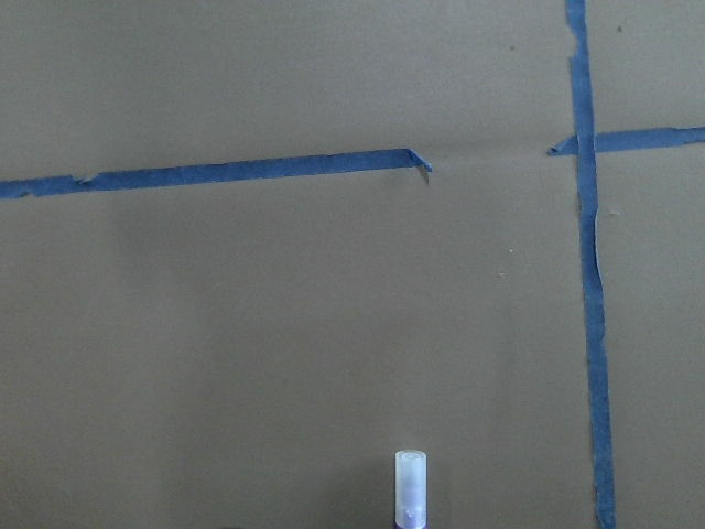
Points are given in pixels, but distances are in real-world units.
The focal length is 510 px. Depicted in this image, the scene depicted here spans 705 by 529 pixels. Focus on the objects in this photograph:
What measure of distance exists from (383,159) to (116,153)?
0.14m

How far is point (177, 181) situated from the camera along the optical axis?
27.3 cm

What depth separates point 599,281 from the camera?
0.26m

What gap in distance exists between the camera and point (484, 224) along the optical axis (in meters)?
0.27

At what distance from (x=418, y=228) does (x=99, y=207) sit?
0.17 m

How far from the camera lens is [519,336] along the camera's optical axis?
0.27 meters

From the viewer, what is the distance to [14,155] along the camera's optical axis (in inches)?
10.91

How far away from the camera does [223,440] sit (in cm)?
27.4

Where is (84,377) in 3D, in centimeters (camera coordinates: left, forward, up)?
(14.7, 27.7, -6.2)

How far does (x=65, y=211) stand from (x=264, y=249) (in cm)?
11.1

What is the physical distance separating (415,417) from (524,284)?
90mm

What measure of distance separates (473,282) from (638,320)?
0.09 m

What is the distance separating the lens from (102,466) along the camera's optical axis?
10.89 inches

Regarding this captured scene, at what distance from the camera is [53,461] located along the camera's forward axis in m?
0.28

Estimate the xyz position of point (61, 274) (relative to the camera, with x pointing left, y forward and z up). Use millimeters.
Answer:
(159, 277, -7)

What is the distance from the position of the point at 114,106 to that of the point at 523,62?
0.718 ft

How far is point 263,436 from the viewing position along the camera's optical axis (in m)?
0.27

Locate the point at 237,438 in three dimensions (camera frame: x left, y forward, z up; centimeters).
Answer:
(6.2, 27.3, -9.4)
